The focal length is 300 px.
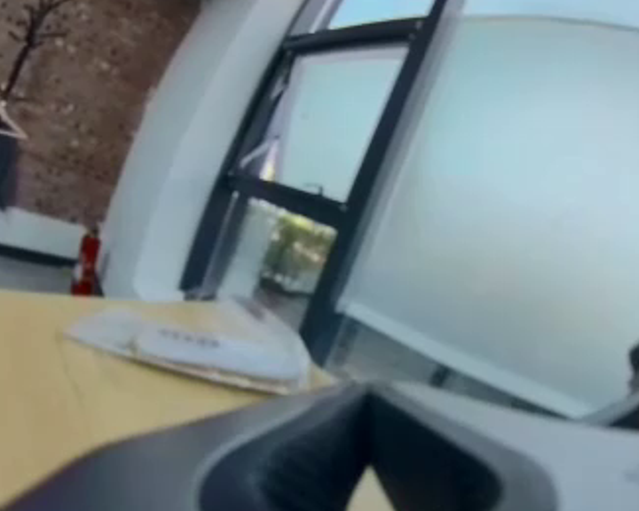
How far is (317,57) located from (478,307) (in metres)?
1.51

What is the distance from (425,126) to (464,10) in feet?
2.01

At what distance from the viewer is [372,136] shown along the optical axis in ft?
3.17

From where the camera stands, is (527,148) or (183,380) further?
(527,148)

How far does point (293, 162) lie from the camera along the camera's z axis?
148.1 centimetres

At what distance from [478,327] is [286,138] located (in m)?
1.33

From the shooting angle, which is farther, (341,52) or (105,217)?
(105,217)

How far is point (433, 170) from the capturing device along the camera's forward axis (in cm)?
92.7

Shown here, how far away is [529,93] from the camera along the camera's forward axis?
0.74 m

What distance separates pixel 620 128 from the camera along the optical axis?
21.62 inches

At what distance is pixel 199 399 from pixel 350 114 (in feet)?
4.18

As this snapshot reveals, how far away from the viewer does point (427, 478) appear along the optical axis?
3.02 inches

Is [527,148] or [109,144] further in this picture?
[109,144]

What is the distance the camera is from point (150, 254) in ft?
4.69

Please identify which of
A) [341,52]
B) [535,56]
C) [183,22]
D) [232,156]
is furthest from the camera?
[183,22]

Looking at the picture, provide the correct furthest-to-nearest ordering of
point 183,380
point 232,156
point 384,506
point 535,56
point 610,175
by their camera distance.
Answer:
point 232,156 > point 535,56 > point 610,175 > point 183,380 > point 384,506

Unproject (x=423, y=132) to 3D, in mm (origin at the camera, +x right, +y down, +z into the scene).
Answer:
(370, -448, 972)

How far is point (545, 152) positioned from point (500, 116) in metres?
0.20

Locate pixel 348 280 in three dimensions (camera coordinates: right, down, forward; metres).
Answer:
(0.099, 0.085, 1.000)

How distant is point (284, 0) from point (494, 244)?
5.681 feet

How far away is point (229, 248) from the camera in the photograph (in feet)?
5.63

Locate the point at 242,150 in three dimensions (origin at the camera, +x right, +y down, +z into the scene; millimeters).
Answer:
(-425, -565, 1549)

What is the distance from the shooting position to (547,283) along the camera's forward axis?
0.66 meters
